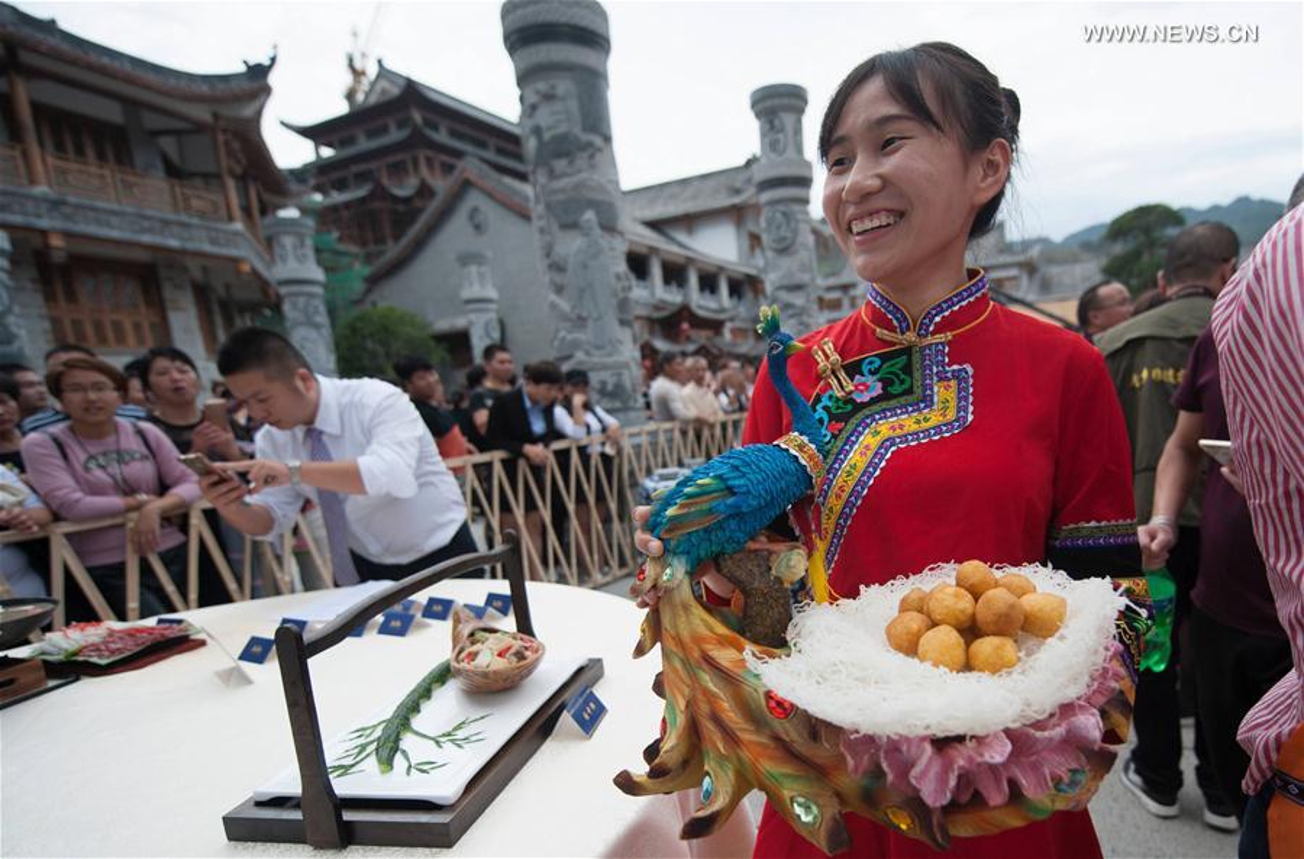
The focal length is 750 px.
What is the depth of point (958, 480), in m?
0.734
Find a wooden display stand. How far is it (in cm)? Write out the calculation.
Position in the image: (390, 814)
Edge pixels: (231, 840), (529, 617)
Span in pixels = sqrt((529 - 231)^2 + (840 - 617)^2) = 372 px
Physical span: about 37.3 cm
Depth = focal length * physical span / span in pixels = 750 * 37.3 / 372 = 75.2 cm
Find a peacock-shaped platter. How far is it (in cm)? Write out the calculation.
Position in the image: (867, 664)
Edge pixels: (636, 581), (1114, 755)
Span in pixels = sqrt((1114 - 636)^2 + (755 - 581)^2) = 509 px
Physical span: about 38.7 cm
Depth = focal length * physical span / span in pixels = 750 * 38.7 / 509 = 57.0 cm
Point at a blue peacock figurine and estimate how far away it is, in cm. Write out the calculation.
Position in the image: (719, 646)
Edge pixels: (762, 312), (801, 833)
Span in pixels = sqrt((801 - 762)^2 + (833 - 312)^2) = 522 px
Physical span: about 43.1 cm
Depth = focal length * physical span / span in pixels = 750 * 43.1 / 522 = 61.9 cm
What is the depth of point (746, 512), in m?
0.625
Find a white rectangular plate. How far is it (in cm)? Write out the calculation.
Position in the image: (436, 723)
Edge pixels: (260, 801), (584, 659)
Span in pixels = sqrt((584 - 260)^2 + (801 - 659)^2) = 354 px
Physical span: about 39.8 cm
Depth = focal length * physical span / span in pixels = 750 * 39.8 / 354 = 84.3 cm
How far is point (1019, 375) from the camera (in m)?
0.779
